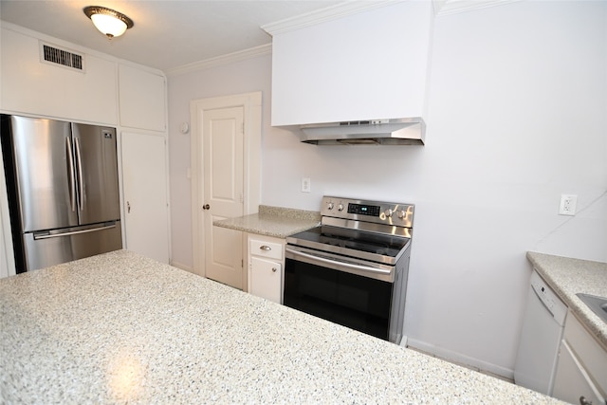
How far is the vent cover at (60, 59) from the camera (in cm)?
251.8
